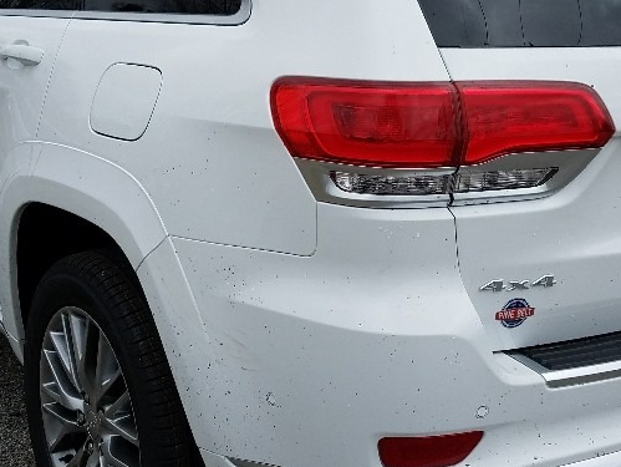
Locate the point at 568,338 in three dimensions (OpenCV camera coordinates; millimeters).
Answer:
(503, 204, 2080)

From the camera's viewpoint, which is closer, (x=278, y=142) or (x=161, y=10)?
(x=278, y=142)

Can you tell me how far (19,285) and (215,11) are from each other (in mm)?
1117

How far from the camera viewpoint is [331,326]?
1.94 meters

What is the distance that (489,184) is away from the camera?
1.93 metres

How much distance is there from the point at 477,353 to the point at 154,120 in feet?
2.73

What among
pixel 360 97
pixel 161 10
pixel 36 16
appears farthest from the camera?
pixel 36 16

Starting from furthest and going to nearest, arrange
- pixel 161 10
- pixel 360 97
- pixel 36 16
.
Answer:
1. pixel 36 16
2. pixel 161 10
3. pixel 360 97

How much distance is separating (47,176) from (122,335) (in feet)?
1.55

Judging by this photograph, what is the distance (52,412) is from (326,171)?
1.30 metres

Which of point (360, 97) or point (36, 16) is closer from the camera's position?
point (360, 97)

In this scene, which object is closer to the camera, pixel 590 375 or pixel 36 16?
pixel 590 375

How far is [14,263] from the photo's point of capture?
9.56 ft

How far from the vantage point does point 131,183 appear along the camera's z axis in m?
2.28

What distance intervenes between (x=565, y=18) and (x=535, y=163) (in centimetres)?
35

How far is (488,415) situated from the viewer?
196cm

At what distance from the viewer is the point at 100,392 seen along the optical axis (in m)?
2.59

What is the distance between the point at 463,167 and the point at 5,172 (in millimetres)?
1432

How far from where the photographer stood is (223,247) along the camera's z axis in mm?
2076

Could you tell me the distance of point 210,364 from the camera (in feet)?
6.96

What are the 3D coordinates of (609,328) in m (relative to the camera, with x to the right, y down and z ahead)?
(0.60, 0.19, 2.13)

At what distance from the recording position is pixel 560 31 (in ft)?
6.81

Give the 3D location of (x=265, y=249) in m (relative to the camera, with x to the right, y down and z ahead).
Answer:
(-0.08, 0.03, 2.01)
